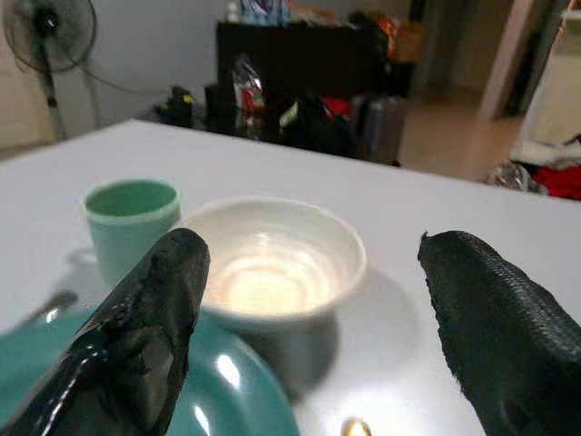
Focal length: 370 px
- closer to camera: the spot at (316, 370) or the spot at (521, 315)?
A: the spot at (316, 370) B: the spot at (521, 315)
- B
- closer to camera: the spot at (280, 408) or the spot at (428, 273)?
A: the spot at (280, 408) B: the spot at (428, 273)
- B
- closer to camera: the spot at (164, 285) or the spot at (362, 254)?
A: the spot at (362, 254) B: the spot at (164, 285)
- B
- Estimate the camera's range to the spot at (160, 202).
A: 34 centimeters B: 16 centimeters C: 11 centimeters D: 23 centimeters
- A
- Distance from the spot at (362, 254) to the spot at (316, 370)?
A: 14 centimeters B: 9 centimeters
- B
